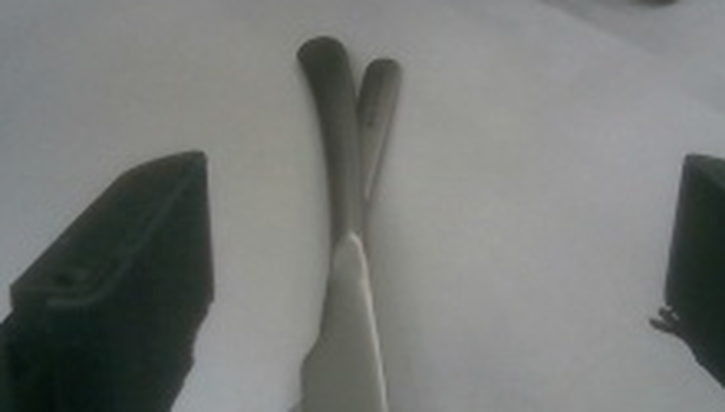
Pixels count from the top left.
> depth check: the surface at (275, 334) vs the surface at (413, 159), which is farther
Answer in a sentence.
Seen from the camera, of the surface at (275, 334) and the surface at (413, 159) the further one is the surface at (413, 159).
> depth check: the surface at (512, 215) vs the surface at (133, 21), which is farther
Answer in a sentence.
Seen from the camera, of the surface at (512, 215) and the surface at (133, 21) the further one is the surface at (133, 21).
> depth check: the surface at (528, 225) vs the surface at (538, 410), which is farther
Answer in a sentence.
Seen from the camera, of the surface at (528, 225) and the surface at (538, 410) the further one is the surface at (528, 225).
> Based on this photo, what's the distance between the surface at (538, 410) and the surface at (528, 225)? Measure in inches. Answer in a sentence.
A straight line from the surface at (538, 410) to the surface at (528, 225) would be 2.2 inches long.
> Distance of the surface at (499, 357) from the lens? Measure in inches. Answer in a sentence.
In camera coordinates, the surface at (499, 357) has a depth of 7.5 inches.
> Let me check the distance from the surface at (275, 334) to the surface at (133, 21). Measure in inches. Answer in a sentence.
The distance separating the surface at (275, 334) and the surface at (133, 21) is roughly 6.7 inches.
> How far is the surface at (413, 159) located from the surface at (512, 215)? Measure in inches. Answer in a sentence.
The actual distance between the surface at (413, 159) and the surface at (512, 215) is close to 1.5 inches.
